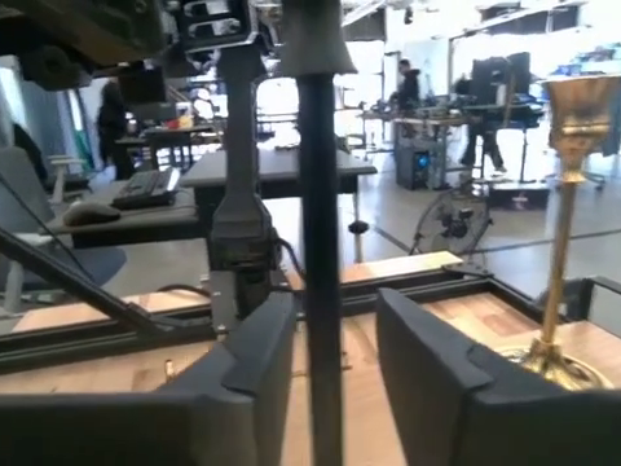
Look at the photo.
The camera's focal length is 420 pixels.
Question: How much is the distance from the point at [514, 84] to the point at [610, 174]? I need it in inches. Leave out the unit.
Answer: 71.6

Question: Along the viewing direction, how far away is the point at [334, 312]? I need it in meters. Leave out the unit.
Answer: 0.073

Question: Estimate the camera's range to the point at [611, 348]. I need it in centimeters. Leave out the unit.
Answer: 26.0

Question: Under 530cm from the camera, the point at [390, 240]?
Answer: yep

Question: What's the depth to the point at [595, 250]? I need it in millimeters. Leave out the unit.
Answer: 2925

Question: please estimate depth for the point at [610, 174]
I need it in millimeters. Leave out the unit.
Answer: 4701

